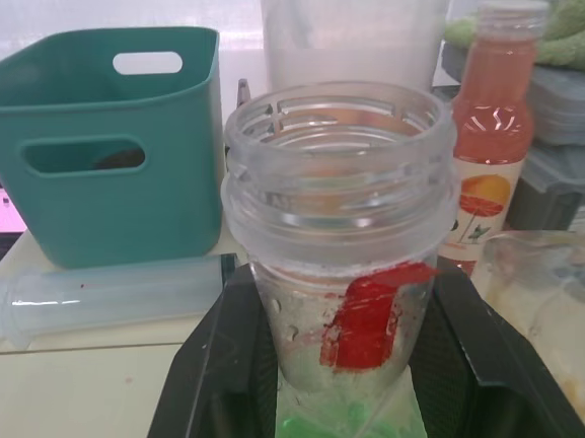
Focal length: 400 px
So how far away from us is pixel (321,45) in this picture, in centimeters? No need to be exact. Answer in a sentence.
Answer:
I'd estimate 33 cm.
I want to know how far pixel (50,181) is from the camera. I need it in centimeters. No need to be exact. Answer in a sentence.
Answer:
That's 28 cm.
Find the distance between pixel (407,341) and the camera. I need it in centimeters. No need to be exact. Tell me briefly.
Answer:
7 cm or so.
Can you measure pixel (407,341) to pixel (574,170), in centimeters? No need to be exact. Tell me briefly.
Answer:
approx 27 cm
